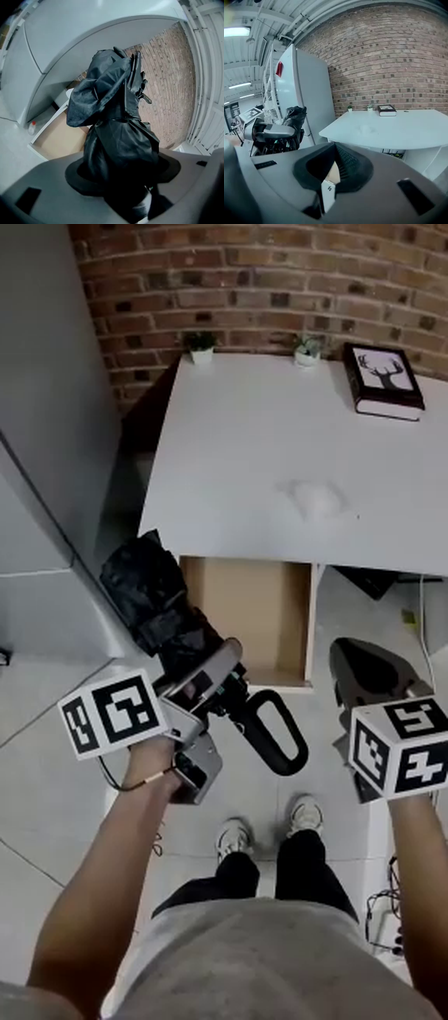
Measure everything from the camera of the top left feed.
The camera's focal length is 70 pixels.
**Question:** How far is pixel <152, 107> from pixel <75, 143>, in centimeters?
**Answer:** About 110.9 cm.

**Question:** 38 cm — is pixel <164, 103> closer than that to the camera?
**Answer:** No.

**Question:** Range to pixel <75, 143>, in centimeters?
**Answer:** About 44.6 cm.

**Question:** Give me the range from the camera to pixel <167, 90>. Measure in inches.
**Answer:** About 32.2 in.

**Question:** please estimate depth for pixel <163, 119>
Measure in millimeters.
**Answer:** About 1081 mm.

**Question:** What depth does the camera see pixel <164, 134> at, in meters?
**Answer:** About 1.305 m.

